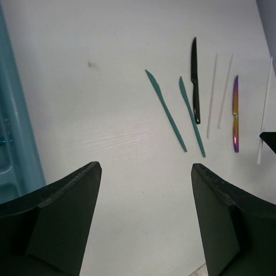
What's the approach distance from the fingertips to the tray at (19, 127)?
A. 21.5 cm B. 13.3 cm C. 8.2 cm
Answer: C
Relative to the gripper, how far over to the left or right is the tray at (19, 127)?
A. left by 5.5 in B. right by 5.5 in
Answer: A
